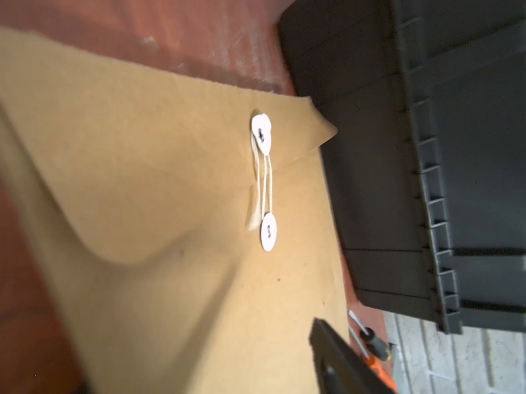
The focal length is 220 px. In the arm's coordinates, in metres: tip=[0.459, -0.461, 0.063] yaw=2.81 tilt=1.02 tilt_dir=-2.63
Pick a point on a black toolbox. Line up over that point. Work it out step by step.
Black toolbox: at (435, 170)
Spot straight below the gripper: (189, 315)
Offset right in the image ~ 0.186 m
Offset up in the image ~ 0.099 m
Image right, in the arm's axes = (cos(yaw), sin(yaw)) = (cos(2.81), sin(2.81)) = (-0.946, 0.326)
Image up, in the arm's axes = (-sin(yaw), cos(yaw)) = (-0.326, -0.946)
Move = offset right * image right + offset up * image up = 0.186 * (-0.946, 0.326) + 0.099 * (-0.326, -0.946) = (-0.208, -0.033) m
Target = tip + move = (0.459, -0.461) + (-0.208, -0.033) = (0.251, -0.494) m
Length of the move = sqrt((-0.208)**2 + (-0.033)**2) = 0.211 m
Lined up before the move (within 0.02 m)? 0.211 >= 0.02, so no
